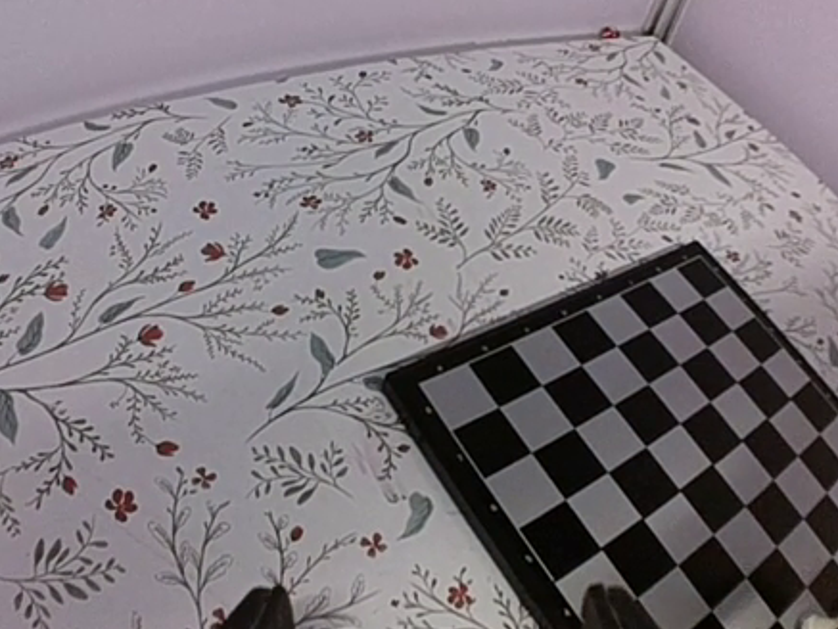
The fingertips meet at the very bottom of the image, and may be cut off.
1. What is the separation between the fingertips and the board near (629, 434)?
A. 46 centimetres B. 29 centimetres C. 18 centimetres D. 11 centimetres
B
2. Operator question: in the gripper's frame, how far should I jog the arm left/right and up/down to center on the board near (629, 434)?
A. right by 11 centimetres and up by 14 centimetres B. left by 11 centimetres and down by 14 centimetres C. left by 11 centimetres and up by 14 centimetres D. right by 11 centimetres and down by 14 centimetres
D
